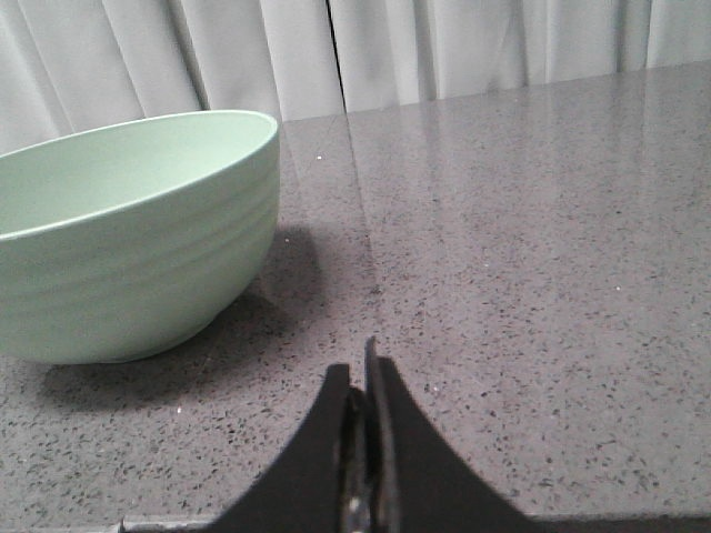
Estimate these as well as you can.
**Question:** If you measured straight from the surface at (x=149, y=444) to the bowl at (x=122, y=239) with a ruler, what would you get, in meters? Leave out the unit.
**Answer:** 0.090

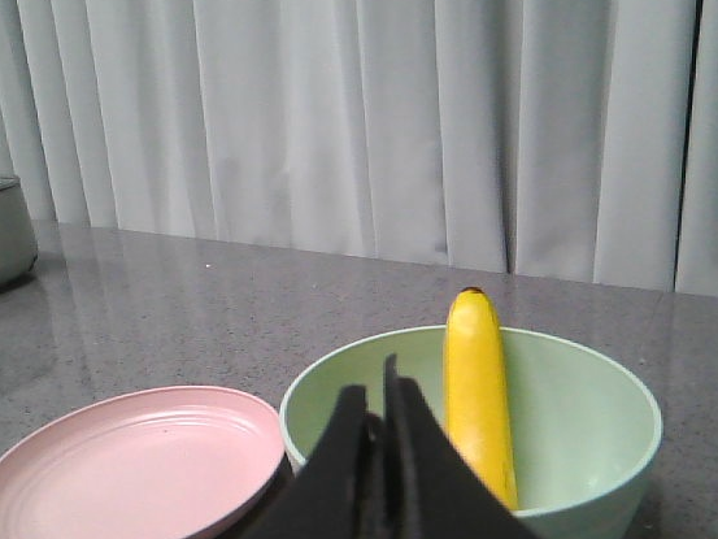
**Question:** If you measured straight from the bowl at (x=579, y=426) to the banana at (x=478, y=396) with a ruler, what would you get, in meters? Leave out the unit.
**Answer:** 0.067

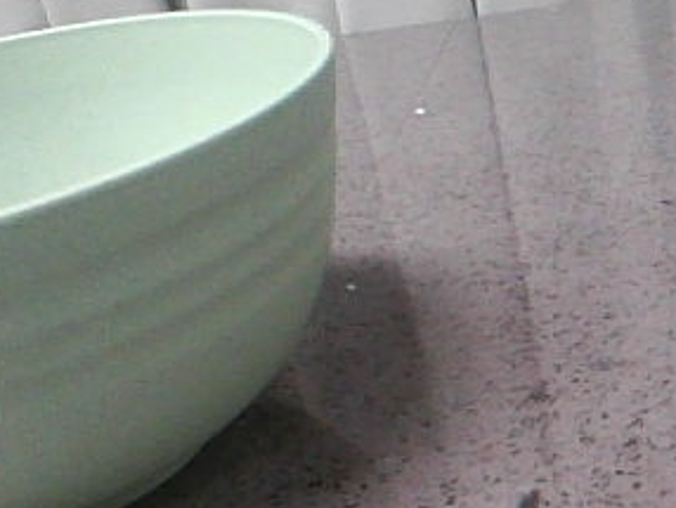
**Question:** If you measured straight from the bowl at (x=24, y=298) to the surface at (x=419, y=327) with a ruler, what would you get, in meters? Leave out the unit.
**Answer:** 0.163

